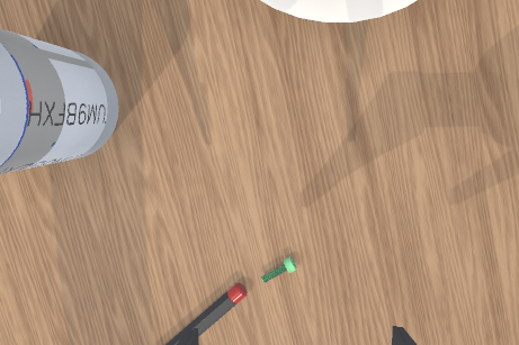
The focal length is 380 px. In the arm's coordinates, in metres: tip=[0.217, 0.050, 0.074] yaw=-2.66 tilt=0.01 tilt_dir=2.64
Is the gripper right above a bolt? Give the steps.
Bolt: at (280, 270)
Where the gripper would land: (292, 258)
Gap right in the image: about -0.009 m
Gap up in the image: about -0.006 m
Image right, in the arm's axes = (cos(yaw), sin(yaw)) = (cos(-2.66), sin(-2.66)) = (-0.886, -0.463)
Image up, in the arm's axes = (-sin(yaw), cos(yaw)) = (0.463, -0.886)
Move = gap right * image right + gap up * image up = -0.009 * (-0.886, -0.463) + (-0.006) * (0.463, -0.886) = (0.005, 0.009) m
Goal = tip + move = (0.217, 0.050) + (0.005, 0.009) = (0.222, 0.059) m
Length of the move = sqrt(0.005^2 + 0.009^2) = 0.010 m
Lined up (within 0.02 m)? 0.010 < 0.02, so yes
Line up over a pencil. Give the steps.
Pencil: at (202, 323)
Where the gripper would land: (292, 258)
Gap right in the image: about -0.060 m
Gap up in the image: about -0.040 m
Image right, in the arm's axes = (cos(yaw), sin(yaw)) = (cos(-2.66), sin(-2.66)) = (-0.886, -0.463)
Image up, in the arm's axes = (-sin(yaw), cos(yaw)) = (0.463, -0.886)
Move = gap right * image right + gap up * image up = -0.060 * (-0.886, -0.463) + (-0.040) * (0.463, -0.886) = (0.035, 0.063) m
Goal = tip + move = (0.217, 0.050) + (0.035, 0.063) = (0.252, 0.113) m
Length of the move = sqrt(0.035^2 + 0.063^2) = 0.072 m
Lined up already (within 0.02 m)? 0.072 >= 0.02, so no
